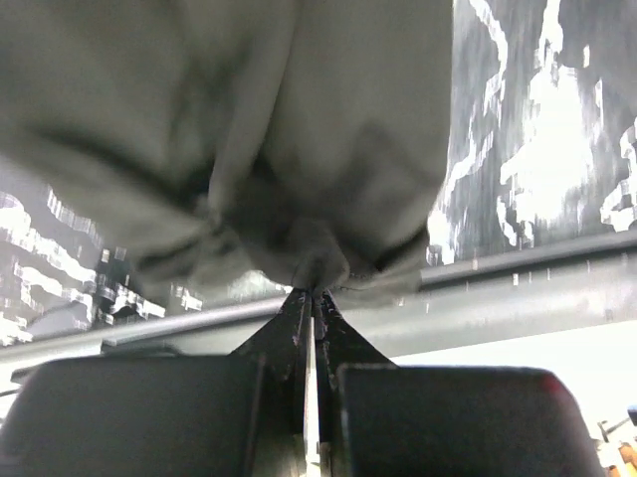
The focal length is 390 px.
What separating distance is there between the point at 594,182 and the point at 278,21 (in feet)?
0.614

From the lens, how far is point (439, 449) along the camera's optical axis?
0.040 m

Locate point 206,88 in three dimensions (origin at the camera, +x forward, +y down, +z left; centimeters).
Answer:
(14.7, -5.8, 4.3)

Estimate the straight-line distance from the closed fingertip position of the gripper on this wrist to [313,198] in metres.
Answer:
0.044

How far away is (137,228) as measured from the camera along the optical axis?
7.49 inches

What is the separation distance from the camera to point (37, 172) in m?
0.164

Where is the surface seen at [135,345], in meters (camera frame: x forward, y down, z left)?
(0.369, 0.099, 0.176)

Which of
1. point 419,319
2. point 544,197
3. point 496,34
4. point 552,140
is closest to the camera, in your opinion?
point 496,34

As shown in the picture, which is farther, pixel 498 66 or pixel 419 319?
pixel 419 319

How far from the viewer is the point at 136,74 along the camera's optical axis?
14.3cm

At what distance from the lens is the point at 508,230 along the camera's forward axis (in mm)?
239

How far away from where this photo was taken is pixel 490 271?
0.278 meters

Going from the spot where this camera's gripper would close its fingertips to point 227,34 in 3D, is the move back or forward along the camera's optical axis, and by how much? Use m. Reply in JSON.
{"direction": "back", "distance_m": 0.021}

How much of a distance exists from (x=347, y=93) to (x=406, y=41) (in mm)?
27

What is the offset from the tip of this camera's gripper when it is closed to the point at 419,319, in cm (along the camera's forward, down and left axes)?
(18.0, 4.6, -8.6)

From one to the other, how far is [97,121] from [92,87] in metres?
0.015

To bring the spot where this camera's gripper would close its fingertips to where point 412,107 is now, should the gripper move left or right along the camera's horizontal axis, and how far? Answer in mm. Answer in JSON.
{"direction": "right", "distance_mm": 37}

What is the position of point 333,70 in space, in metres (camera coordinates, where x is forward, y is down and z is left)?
(0.137, -0.061, -0.005)

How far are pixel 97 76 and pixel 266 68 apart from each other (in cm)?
6.5

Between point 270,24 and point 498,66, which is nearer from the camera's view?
point 270,24

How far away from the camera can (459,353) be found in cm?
38.7

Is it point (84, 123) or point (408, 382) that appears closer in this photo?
point (408, 382)

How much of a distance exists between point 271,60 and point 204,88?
0.106 feet

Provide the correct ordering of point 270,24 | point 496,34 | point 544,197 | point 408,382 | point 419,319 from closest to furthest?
point 408,382 < point 270,24 < point 496,34 < point 544,197 < point 419,319

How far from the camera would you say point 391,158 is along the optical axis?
0.159 meters

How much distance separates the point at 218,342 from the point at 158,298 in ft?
0.275

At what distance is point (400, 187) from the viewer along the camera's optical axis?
16.9cm
